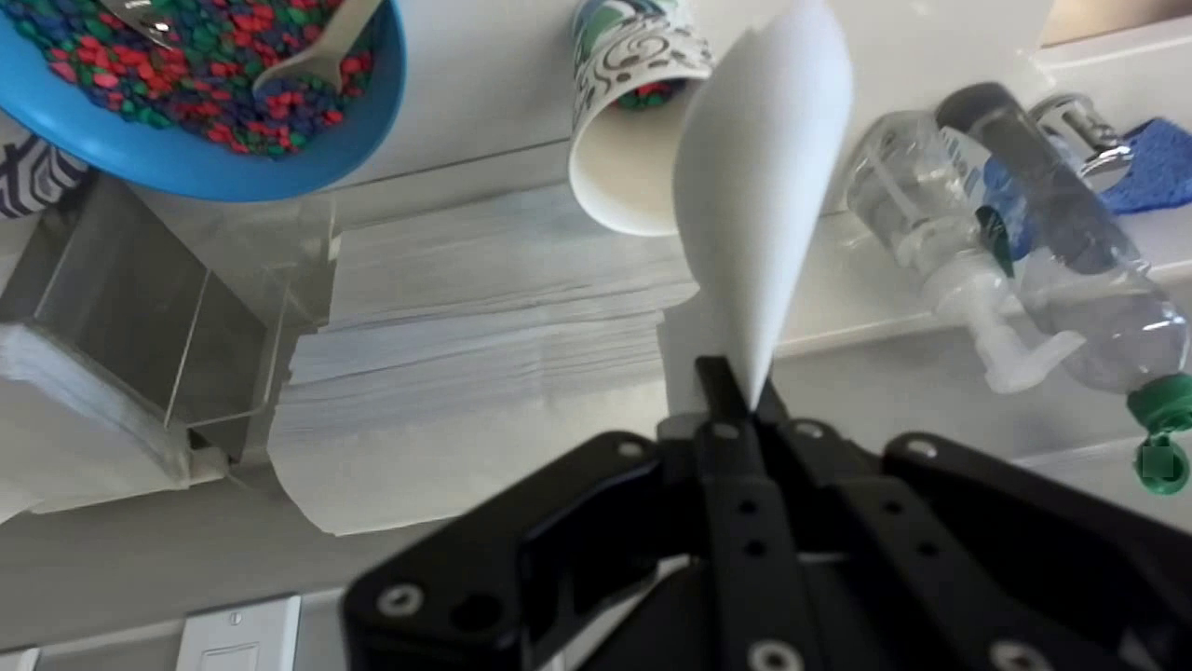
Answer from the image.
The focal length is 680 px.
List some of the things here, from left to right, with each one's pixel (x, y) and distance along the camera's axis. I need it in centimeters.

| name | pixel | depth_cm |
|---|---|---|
| patterned paper cup | [34, 173] | 36.1 |
| white paper towel stack | [69, 434] | 36.4 |
| blue bowl | [175, 160] | 33.1 |
| white wall switch | [259, 636] | 39.4 |
| clear acrylic holder | [279, 266] | 46.6 |
| metal spoon | [322, 59] | 29.8 |
| white paper towel stack | [463, 350] | 34.6 |
| patterned paper cup | [639, 65] | 27.5 |
| clear soap pump bottle | [904, 184] | 42.0 |
| blue sponge | [1159, 174] | 46.6 |

